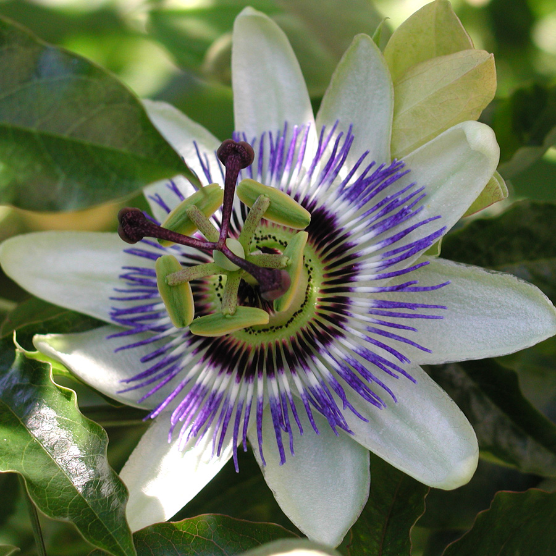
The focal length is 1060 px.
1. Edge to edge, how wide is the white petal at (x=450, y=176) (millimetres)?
13 millimetres
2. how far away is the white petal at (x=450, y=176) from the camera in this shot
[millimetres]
173 millimetres
